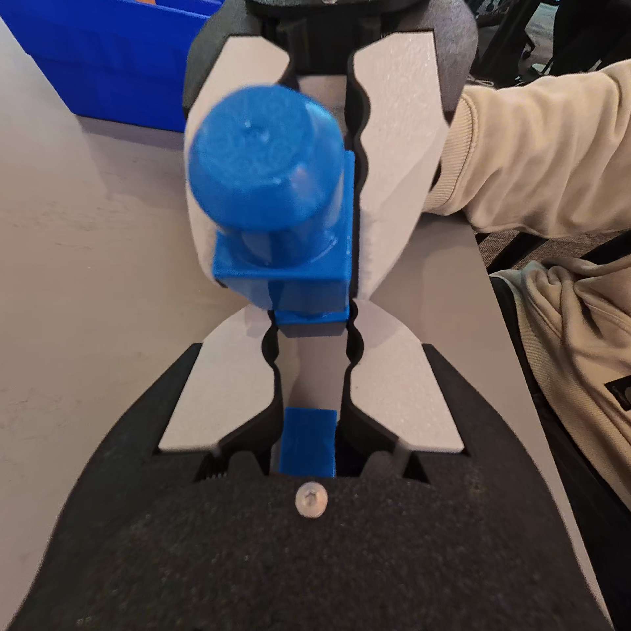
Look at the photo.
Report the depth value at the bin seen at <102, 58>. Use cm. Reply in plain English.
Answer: The bin seen at <102, 58> sits 23.3 cm from the camera.
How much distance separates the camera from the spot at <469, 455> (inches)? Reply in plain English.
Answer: The spot at <469, 455> has a depth from the camera of 2.4 in.
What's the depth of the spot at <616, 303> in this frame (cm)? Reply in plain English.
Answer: The spot at <616, 303> is at a depth of 33.5 cm.
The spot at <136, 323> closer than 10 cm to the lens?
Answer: no
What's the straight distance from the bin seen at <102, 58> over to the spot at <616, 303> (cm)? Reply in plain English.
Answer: The real-world distance between the bin seen at <102, 58> and the spot at <616, 303> is approximately 61.4 cm.
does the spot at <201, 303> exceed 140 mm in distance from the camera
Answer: yes
